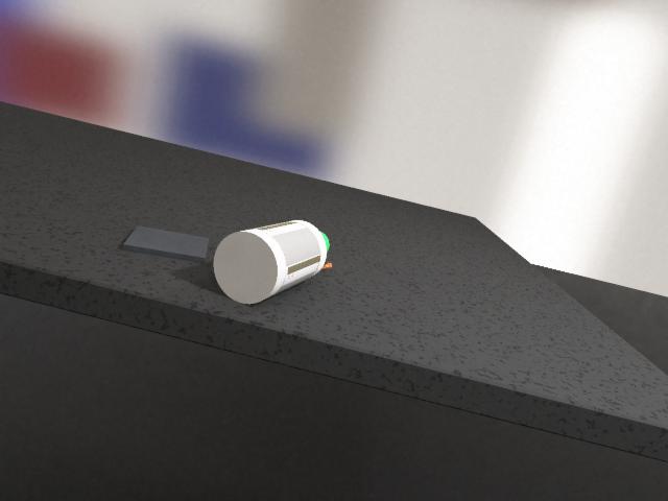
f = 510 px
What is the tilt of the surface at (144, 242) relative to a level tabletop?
roughly 1°
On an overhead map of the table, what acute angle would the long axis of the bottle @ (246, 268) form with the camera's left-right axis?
roughly 68°
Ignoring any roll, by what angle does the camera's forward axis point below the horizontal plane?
roughly 13°
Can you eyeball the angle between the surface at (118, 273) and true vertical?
roughly 90°
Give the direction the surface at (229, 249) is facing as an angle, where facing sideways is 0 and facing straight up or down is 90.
roughly 0°
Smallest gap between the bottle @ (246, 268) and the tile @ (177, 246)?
roughly 0.05 m
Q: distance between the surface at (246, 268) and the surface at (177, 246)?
roughly 0.13 m
